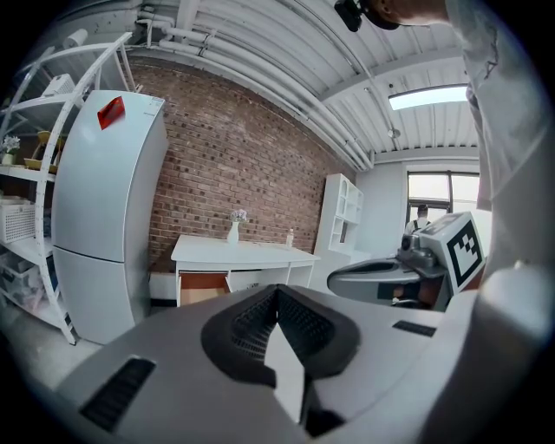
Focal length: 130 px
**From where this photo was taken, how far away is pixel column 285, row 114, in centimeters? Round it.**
approximately 156cm

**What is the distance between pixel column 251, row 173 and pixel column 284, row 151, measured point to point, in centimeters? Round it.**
approximately 61cm

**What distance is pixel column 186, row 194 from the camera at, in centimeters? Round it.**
approximately 104cm

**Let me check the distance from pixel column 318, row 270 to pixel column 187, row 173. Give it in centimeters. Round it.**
approximately 208cm

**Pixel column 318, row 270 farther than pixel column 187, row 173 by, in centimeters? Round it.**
approximately 88cm

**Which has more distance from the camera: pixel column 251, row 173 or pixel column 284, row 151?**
pixel column 284, row 151

